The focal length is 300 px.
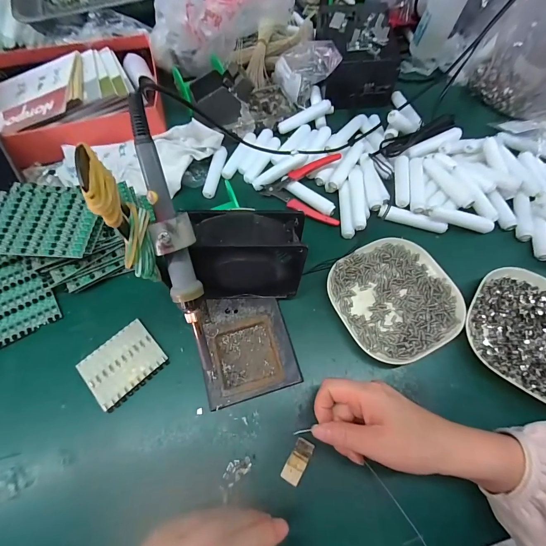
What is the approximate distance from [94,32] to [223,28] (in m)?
0.234

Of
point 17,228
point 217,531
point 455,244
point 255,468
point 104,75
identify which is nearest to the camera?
point 217,531

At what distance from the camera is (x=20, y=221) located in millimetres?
330

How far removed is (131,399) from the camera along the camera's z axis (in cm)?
32.3

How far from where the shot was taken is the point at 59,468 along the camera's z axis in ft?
0.974

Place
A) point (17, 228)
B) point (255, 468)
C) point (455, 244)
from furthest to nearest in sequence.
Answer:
point (455, 244), point (17, 228), point (255, 468)

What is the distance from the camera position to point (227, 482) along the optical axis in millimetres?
288

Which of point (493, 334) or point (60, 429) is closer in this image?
point (60, 429)

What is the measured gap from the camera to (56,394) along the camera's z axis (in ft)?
1.074

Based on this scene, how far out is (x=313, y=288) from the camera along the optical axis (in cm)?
37.6

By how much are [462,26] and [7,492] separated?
0.948 metres

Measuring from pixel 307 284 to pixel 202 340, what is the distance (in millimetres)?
174

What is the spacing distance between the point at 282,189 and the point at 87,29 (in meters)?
0.456

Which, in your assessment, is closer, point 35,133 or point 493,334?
point 493,334

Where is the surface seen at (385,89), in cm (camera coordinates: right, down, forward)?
(18.6, -30.3, 49.2)

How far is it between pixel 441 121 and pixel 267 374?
1.426 ft

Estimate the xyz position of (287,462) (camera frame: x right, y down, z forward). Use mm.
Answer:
(14, 187, 294)

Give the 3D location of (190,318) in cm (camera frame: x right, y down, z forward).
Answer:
(-6.4, 3.5, 22.9)

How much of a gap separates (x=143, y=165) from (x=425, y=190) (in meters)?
0.363

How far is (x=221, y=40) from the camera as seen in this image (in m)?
0.480

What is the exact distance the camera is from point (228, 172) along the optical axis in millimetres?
449

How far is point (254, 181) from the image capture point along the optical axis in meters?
0.437

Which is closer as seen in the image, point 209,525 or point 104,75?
point 209,525
